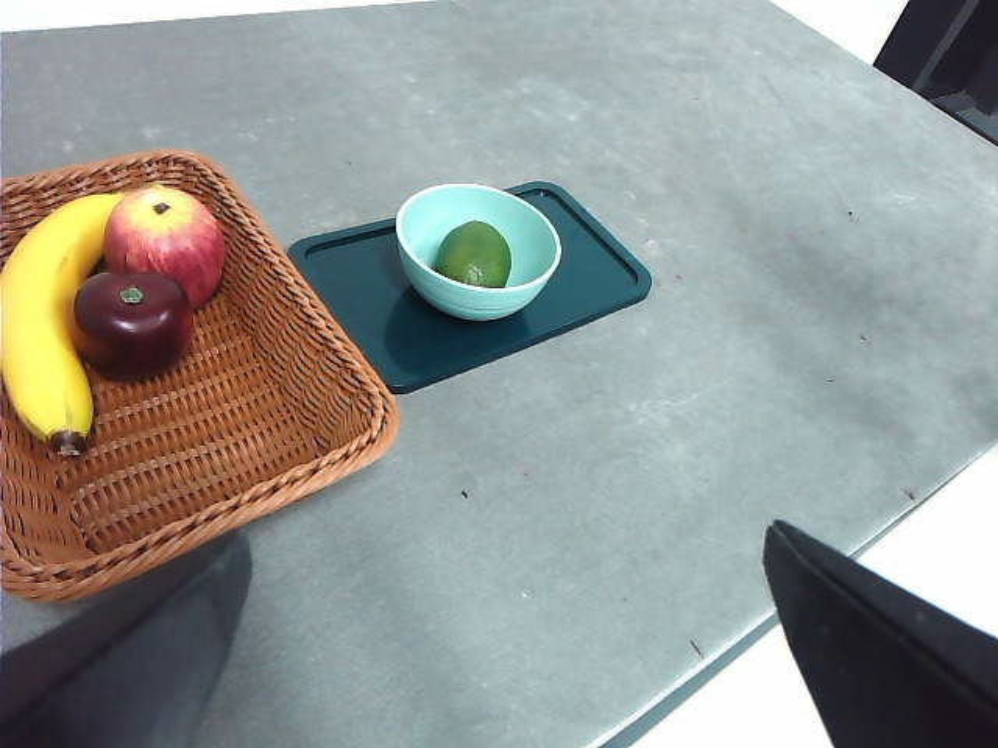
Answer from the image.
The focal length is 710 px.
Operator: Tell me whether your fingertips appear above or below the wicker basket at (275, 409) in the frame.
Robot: below
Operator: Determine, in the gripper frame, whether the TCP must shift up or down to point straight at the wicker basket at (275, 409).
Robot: down
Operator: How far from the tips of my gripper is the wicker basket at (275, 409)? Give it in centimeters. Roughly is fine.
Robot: ~34 cm
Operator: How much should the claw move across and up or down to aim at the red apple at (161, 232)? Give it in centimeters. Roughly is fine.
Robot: left: 21 cm, then up: 0 cm
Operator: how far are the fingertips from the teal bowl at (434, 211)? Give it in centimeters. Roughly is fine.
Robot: ~44 cm
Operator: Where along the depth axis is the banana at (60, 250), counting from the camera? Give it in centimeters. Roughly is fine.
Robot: ~42 cm
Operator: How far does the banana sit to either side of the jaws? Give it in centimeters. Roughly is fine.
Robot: left: 27 cm
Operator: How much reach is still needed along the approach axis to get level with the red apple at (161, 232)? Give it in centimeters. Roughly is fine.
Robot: ~32 cm
